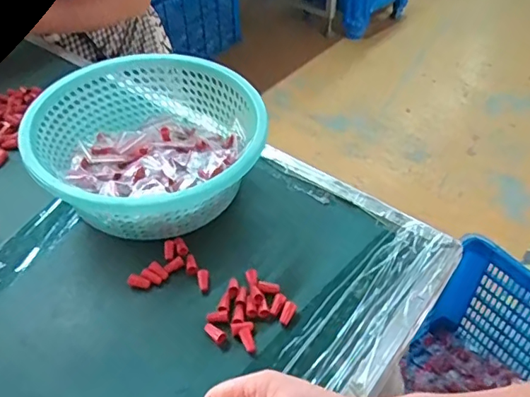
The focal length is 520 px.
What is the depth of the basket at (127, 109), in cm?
63.5
